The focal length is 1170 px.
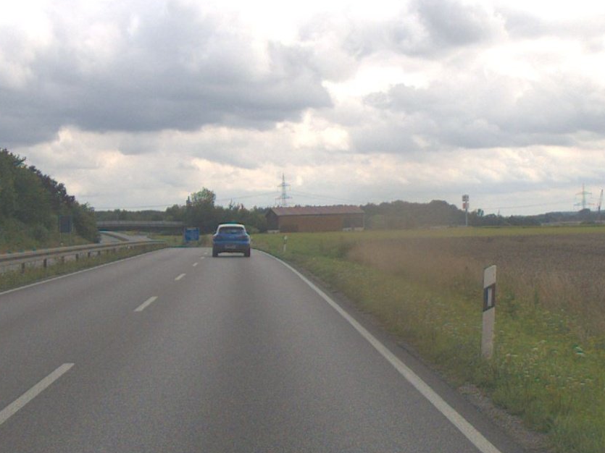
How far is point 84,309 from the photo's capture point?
2062 cm

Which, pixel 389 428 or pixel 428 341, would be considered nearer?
pixel 389 428

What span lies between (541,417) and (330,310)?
11212 mm

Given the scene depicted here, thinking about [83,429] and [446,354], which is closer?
[83,429]

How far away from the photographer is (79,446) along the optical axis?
26.2ft

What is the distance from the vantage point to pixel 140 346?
47.3 ft

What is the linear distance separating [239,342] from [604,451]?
25.5 ft

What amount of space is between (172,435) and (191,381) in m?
2.74

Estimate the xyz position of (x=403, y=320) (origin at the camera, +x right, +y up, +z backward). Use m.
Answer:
(1.44, -1.27, -16.73)

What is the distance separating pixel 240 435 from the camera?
27.7ft

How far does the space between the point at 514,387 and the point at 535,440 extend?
5.96ft

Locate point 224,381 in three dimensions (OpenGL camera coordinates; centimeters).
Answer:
(-74, -141, -1116)

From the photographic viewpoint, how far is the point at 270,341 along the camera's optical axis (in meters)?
15.0

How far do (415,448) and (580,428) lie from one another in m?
1.22

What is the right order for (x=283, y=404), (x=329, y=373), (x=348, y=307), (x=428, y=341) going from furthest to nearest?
(x=348, y=307)
(x=428, y=341)
(x=329, y=373)
(x=283, y=404)

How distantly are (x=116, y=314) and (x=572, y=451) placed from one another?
41.8 feet

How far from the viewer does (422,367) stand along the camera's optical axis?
12319mm

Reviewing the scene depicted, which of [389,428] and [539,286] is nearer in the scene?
[389,428]

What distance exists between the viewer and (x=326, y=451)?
25.7 ft

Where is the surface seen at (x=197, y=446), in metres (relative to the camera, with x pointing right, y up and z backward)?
(-0.72, -1.44, -8.05)

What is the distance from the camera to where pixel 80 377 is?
454 inches

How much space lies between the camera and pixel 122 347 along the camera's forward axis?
1418 cm

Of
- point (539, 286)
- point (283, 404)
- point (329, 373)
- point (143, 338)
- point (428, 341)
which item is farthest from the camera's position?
point (539, 286)
